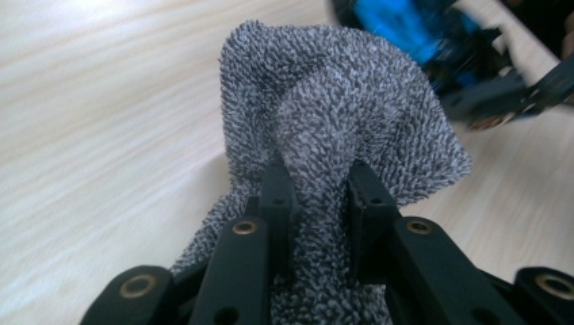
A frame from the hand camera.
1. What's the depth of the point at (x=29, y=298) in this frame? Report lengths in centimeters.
It's roughly 12.2 centimeters from the lens.
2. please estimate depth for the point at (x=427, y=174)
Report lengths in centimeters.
Approximately 9.8 centimeters.
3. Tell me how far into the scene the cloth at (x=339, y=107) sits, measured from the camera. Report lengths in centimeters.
About 9.0 centimeters.
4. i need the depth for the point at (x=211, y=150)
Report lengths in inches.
Looks like 6.8 inches.
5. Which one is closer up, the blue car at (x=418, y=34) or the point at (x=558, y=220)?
Should be the blue car at (x=418, y=34).
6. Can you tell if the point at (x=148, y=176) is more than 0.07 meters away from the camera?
yes
